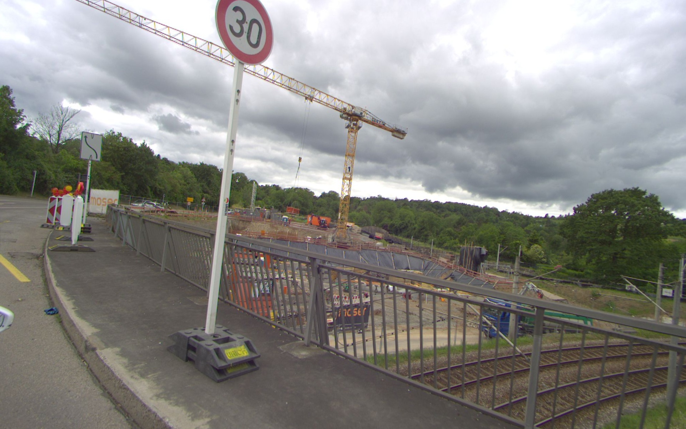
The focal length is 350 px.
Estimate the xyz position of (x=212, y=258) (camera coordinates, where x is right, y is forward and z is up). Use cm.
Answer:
(-209, 559, -52)

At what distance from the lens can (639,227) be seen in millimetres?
68812

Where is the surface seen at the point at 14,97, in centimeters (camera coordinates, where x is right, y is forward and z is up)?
(-4031, 4306, 1486)

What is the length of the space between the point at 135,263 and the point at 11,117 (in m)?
45.9

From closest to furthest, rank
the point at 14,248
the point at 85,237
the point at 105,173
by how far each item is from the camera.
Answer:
the point at 14,248 < the point at 85,237 < the point at 105,173

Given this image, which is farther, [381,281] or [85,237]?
[381,281]

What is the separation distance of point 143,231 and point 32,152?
4493 centimetres

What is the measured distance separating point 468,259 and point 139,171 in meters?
59.8

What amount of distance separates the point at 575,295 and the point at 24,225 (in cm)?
7038

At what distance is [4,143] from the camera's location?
37815 mm

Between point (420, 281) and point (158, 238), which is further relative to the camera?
point (420, 281)

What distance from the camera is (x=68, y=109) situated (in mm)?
50589

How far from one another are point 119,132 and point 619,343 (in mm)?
73853

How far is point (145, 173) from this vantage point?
199 feet

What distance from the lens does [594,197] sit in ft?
248

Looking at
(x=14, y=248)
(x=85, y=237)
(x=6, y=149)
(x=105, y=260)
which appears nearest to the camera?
(x=105, y=260)

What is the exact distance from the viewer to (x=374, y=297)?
41309 millimetres

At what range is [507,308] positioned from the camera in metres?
29.5

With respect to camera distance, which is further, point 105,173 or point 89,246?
point 105,173

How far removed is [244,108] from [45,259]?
652 centimetres

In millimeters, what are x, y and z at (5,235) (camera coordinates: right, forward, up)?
(-9719, 10106, -310)

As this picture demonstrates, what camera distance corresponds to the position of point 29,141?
3981cm

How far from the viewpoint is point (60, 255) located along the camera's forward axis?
7.22 meters
